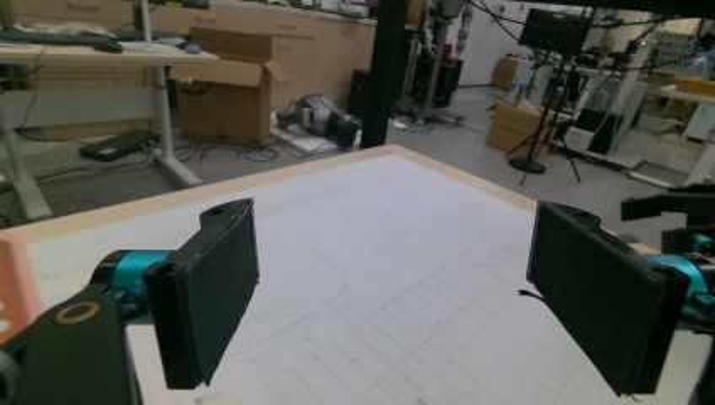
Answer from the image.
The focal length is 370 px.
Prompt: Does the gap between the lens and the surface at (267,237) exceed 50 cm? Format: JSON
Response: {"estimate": false}

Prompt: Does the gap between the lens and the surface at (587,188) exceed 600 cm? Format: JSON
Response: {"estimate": false}

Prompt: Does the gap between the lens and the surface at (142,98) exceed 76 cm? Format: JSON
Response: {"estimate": true}

